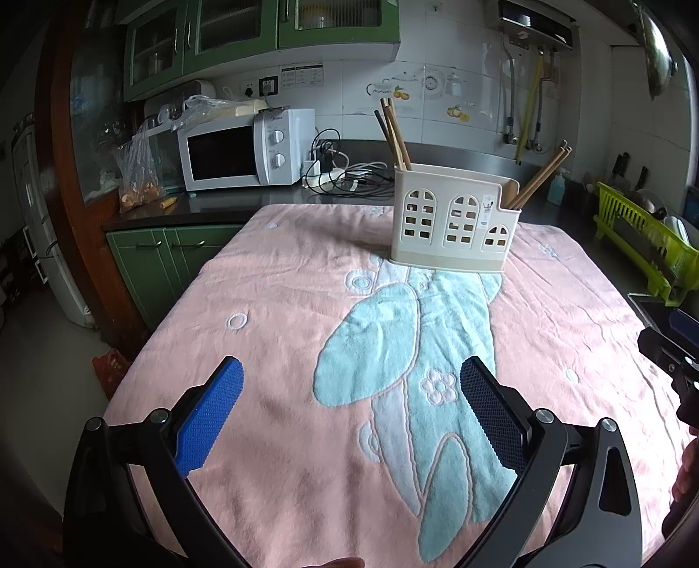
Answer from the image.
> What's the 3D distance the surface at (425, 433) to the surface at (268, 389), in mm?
144 millimeters
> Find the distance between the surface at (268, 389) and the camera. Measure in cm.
22.6 centimeters
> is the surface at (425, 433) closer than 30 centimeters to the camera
yep
